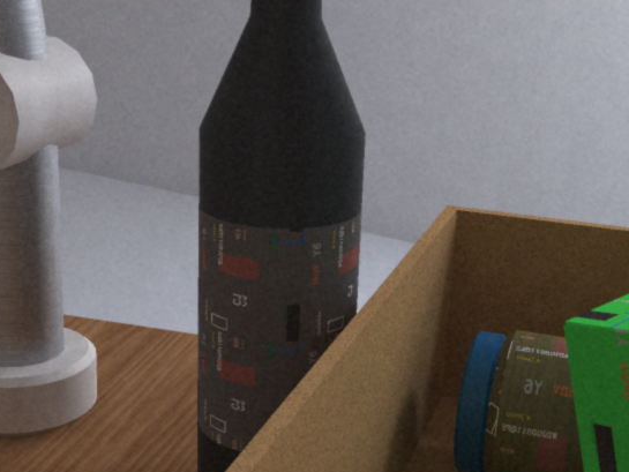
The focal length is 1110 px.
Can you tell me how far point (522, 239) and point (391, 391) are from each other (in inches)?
5.77

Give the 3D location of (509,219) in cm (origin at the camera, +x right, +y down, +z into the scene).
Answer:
(11.0, -0.9, 62.3)

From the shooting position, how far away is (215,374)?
51.6cm

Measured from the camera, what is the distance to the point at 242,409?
51.1 cm

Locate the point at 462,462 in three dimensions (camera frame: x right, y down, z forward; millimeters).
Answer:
(73, 111, 544)

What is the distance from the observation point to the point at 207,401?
525mm

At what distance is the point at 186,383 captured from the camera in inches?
26.70

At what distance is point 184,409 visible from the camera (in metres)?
0.645

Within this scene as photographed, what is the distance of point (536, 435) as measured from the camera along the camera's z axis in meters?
0.520

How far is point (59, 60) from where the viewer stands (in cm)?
58.9

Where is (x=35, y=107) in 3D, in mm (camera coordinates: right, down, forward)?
(-141, -65, 560)

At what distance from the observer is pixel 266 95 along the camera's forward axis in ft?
1.556

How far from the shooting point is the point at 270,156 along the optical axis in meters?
0.473
